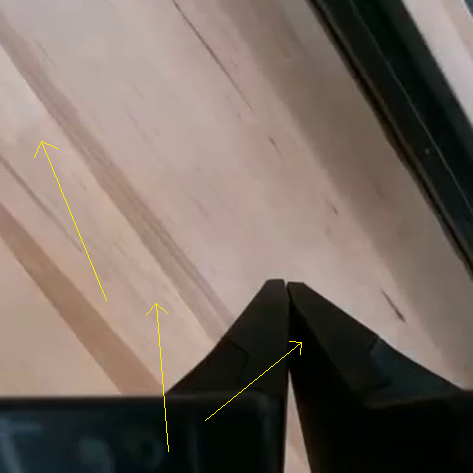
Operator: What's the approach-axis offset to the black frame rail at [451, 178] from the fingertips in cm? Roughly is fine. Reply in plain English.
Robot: Measured along the approach axis, the fingertips are short of the black frame rail at [451, 178] by 5 centimetres.
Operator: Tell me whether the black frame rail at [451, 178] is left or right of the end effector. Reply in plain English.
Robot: Aligning the TCP with the black frame rail at [451, 178] requires a shift to the right.
